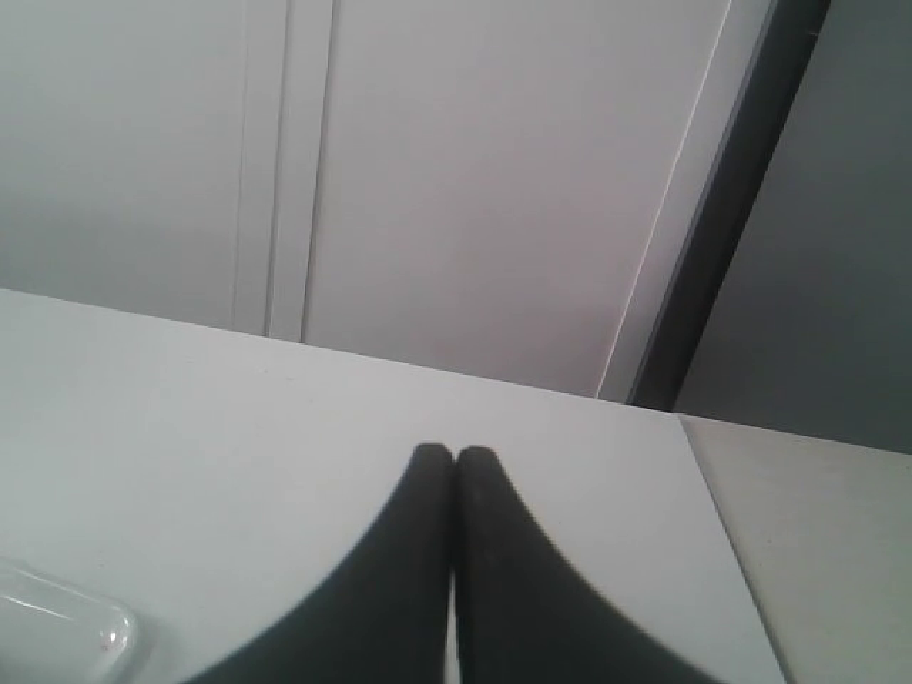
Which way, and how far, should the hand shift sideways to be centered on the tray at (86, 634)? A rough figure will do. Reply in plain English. My estimate is 219 mm to the left.
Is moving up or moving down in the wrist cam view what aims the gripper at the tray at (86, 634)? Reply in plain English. Nudge it down.
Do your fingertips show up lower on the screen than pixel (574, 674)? No.
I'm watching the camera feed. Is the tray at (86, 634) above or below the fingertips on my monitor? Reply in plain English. In the image, the tray at (86, 634) is below the fingertips.
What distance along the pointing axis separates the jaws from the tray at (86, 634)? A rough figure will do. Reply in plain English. Approx. 234 mm.
